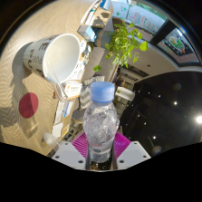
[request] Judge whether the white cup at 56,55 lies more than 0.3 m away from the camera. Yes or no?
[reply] No.
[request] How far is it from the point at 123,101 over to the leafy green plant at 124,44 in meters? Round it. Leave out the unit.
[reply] 6.3
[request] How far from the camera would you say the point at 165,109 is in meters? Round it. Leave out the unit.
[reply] 2.2
